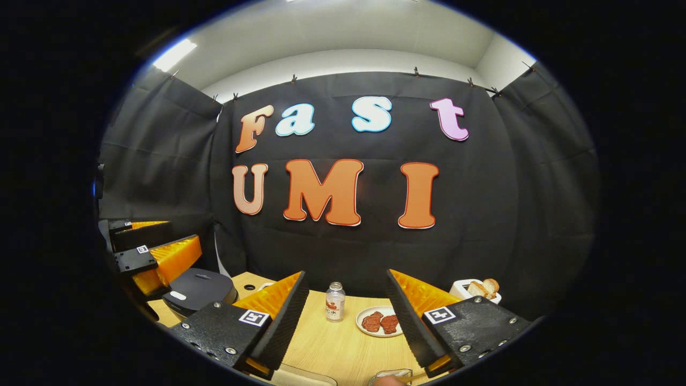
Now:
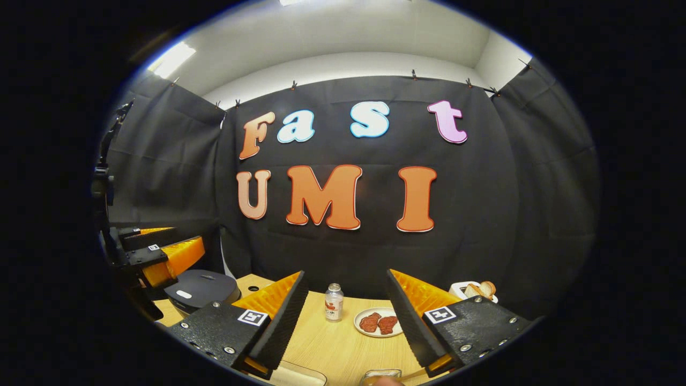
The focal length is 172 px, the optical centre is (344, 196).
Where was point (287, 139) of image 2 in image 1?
[286, 132]
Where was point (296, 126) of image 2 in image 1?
[295, 119]
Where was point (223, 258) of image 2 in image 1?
[217, 255]
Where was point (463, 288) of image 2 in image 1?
[466, 286]
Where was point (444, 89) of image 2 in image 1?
[446, 87]
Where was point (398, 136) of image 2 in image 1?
[400, 132]
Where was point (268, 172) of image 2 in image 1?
[265, 166]
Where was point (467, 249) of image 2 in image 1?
[467, 247]
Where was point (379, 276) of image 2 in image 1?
[379, 275]
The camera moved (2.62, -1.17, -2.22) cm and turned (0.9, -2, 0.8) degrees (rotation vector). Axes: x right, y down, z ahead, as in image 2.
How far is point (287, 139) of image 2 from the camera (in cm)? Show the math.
Same point in image 1: (286, 132)
Lens distortion: too large to triangulate
Estimated depth ≈ 82.4 cm
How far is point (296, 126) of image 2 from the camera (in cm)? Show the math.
Same point in image 1: (295, 119)
Lens distortion: too large to triangulate
Estimated depth ≈ 81.9 cm
